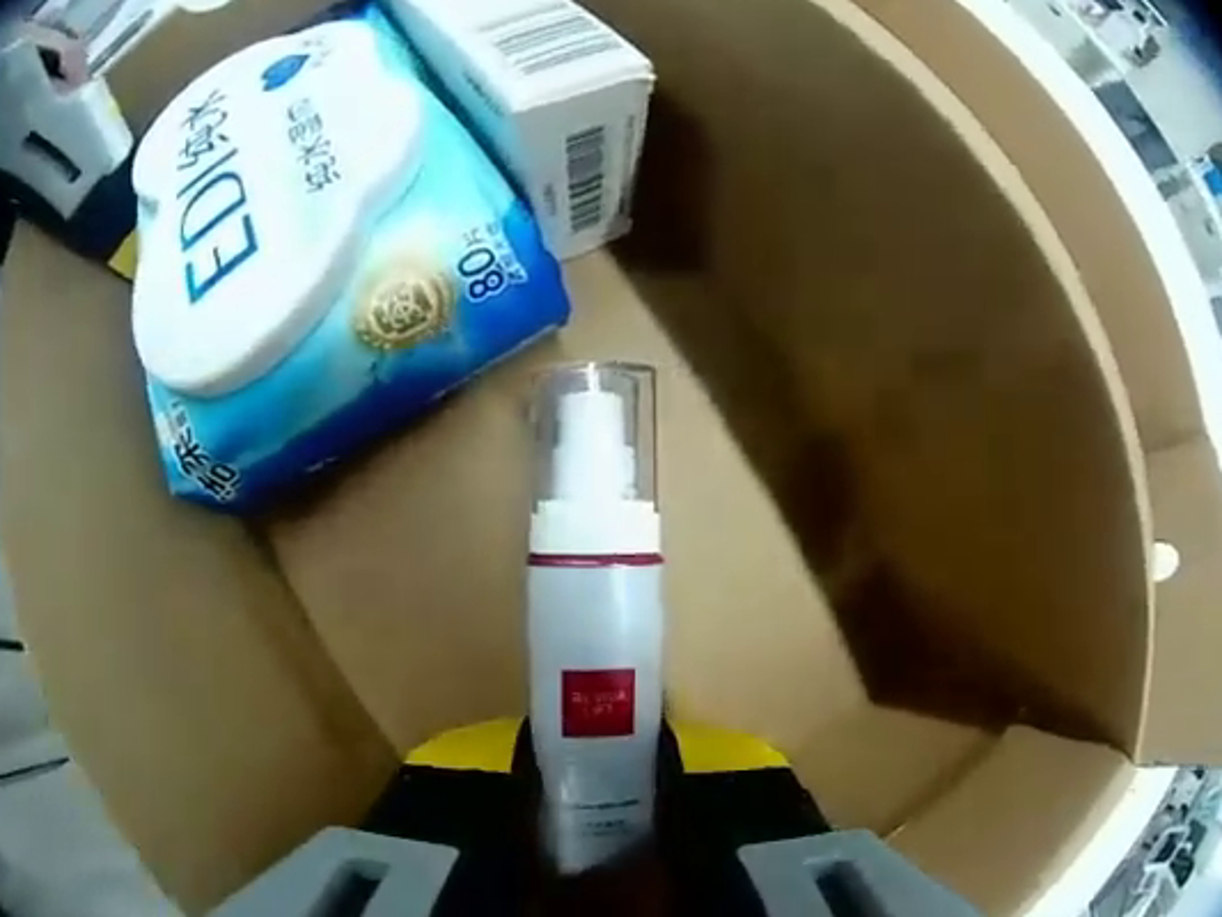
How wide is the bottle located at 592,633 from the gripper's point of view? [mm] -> 28 mm.
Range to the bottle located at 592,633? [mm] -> 92 mm.
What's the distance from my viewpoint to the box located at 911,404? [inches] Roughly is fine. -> 3 in.
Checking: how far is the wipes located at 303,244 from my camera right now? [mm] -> 62 mm.
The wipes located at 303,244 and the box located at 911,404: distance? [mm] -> 111 mm.
